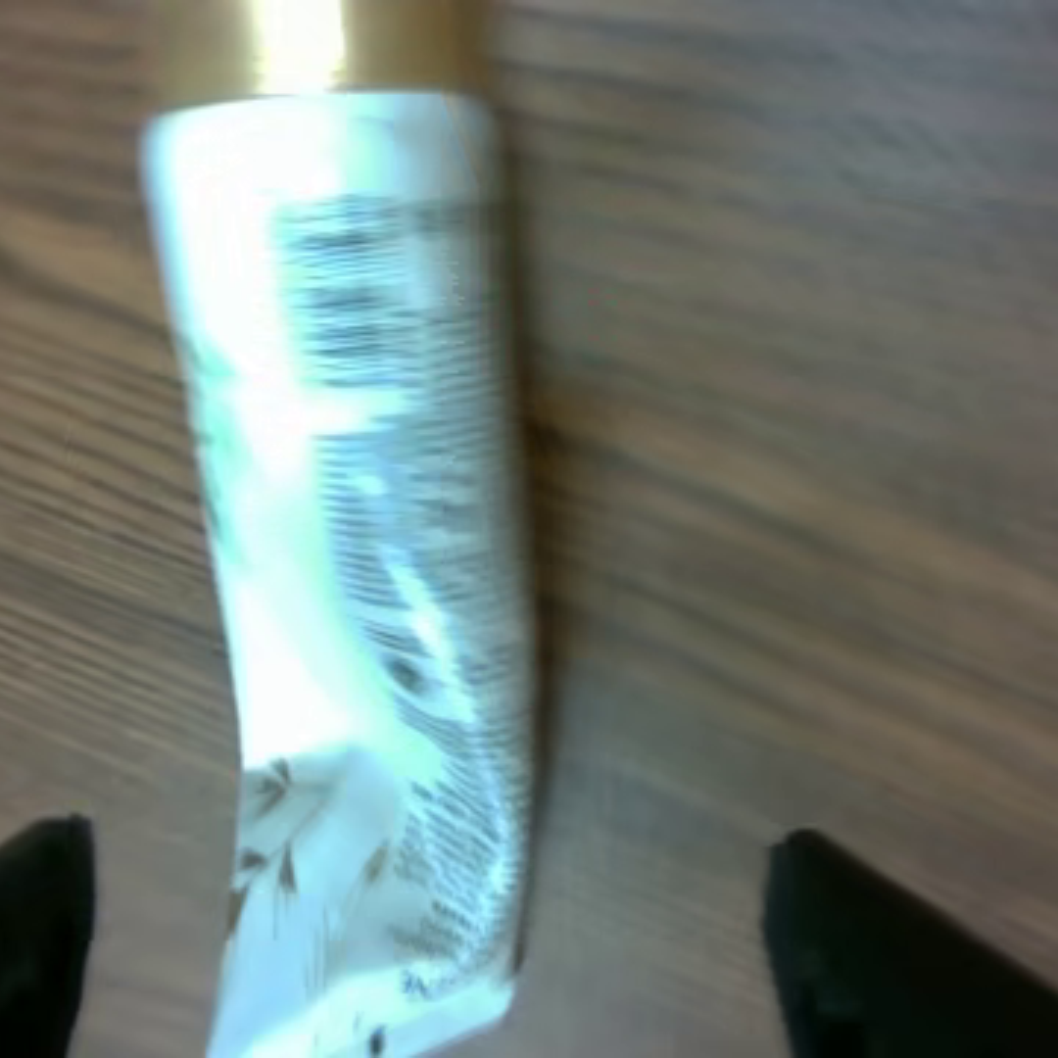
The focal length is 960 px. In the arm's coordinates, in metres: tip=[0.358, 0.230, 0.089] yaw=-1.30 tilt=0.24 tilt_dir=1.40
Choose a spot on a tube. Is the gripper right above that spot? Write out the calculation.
Tube: at (318, 157)
Spot straight below the gripper: (522, 603)
Error right in the image ≈ -0.028 m
Error up in the image ≈ 0.069 m
Image right, in the arm's axes = (cos(yaw), sin(yaw)) = (cos(-1.30), sin(-1.30)) = (0.267, -0.964)
Image up, in the arm's axes = (-sin(yaw), cos(yaw)) = (0.964, 0.267)
Move = error right × image right + error up × image up = -0.028 × (0.267, -0.964) + 0.069 × (0.964, 0.267) = (0.059, 0.045) m
Goal = tip + move = (0.358, 0.230) + (0.059, 0.045) = (0.417, 0.275) m
Distance to move = √(0.059² + 0.045²) = 0.074 m
Lined up (within 0.02 m)? 0.074 ≥ 0.02, so no
